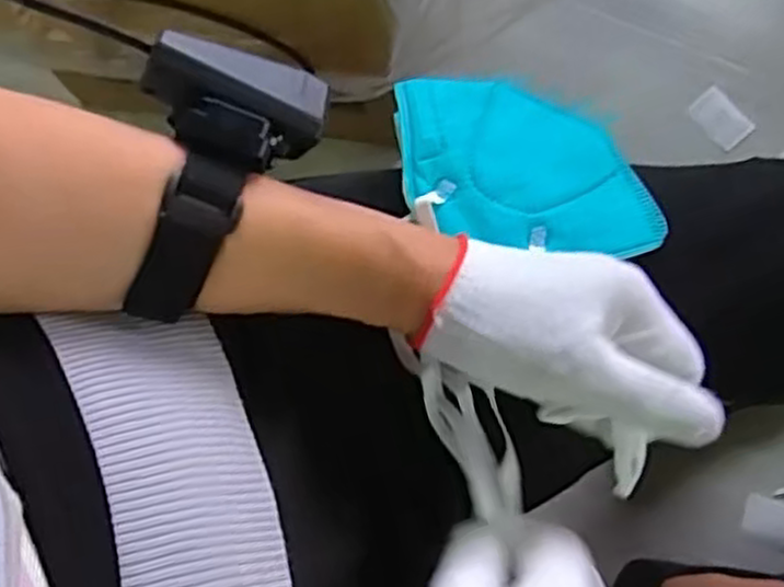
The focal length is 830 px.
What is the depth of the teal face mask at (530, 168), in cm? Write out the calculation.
Endpoints: (402, 190), (666, 219)
Real size ≈ 12.9 cm
Apparent size = sqrt((666 - 402)^2 + (219 - 190)^2) = 266 px
Distance from the camera = focal length * real size / apparent size = 830 * 12.9 / 266 = 40.3 cm
